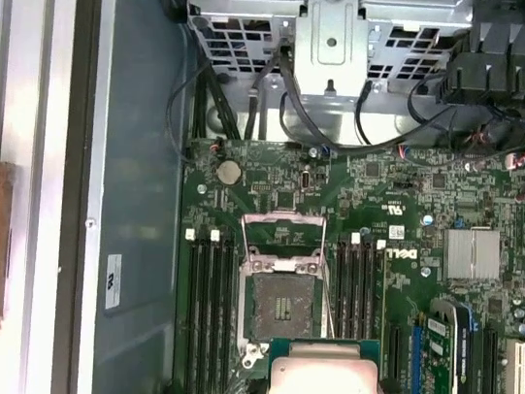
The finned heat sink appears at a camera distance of 32.1 cm.
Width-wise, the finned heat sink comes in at 4.5 cm.
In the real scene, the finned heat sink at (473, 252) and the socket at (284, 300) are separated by 16.3 cm, point to point.
